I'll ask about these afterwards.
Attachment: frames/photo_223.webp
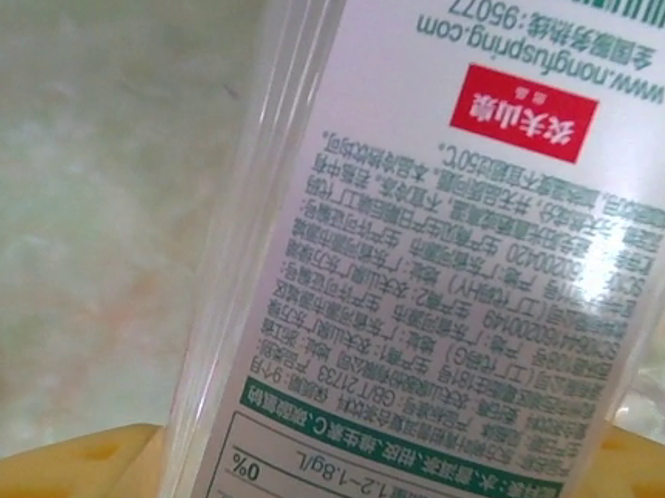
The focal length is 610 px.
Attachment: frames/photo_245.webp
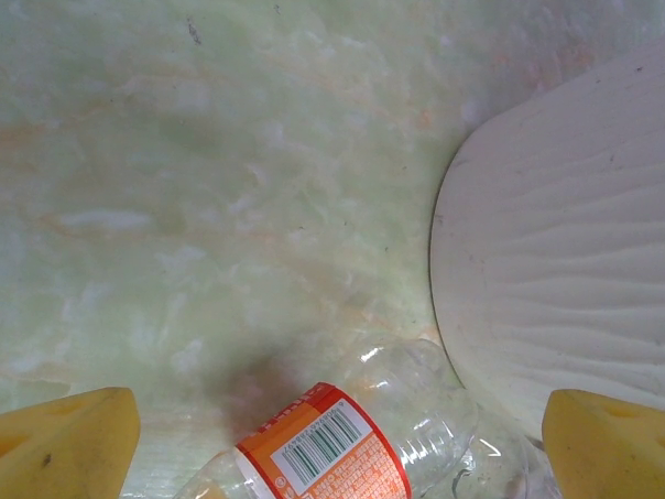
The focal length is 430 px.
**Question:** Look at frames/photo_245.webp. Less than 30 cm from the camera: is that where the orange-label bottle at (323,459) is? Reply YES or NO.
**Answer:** YES

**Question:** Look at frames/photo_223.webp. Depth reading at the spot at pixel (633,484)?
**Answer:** About 7.2 cm.

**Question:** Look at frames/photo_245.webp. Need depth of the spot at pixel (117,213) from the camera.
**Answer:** I'd say 16.4 cm.

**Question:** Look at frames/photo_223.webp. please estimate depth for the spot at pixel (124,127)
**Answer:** Looks like 22.8 cm.

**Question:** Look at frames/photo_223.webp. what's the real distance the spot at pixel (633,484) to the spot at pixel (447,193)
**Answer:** I'd say 4.3 cm.

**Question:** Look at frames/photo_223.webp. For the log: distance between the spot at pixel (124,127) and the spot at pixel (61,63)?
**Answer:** 3.5 cm

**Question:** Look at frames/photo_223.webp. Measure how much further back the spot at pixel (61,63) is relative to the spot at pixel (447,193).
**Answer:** It's 17.0 cm farther away.

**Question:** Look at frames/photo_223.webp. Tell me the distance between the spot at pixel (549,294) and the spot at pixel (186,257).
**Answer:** Approximately 19.0 cm.

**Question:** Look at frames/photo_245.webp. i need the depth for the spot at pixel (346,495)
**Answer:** I'd say 14.1 cm.

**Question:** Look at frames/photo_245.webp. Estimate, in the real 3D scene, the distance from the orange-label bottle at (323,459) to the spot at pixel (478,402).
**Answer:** approx 14.2 cm

